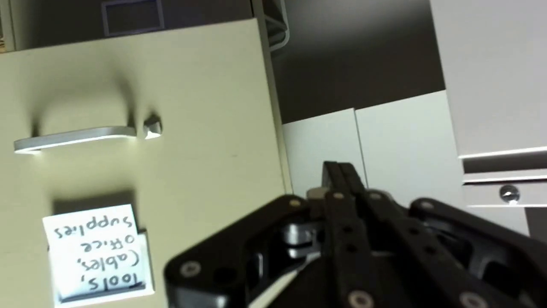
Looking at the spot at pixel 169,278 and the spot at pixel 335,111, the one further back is the spot at pixel 335,111.
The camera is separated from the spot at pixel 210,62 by 0.326 m.
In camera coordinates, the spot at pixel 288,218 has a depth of 0.111 m.
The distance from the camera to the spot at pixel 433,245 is 0.091 m.
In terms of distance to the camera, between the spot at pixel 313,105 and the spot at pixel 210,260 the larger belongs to the spot at pixel 313,105.
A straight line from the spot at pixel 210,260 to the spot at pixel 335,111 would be 1.051 m long.
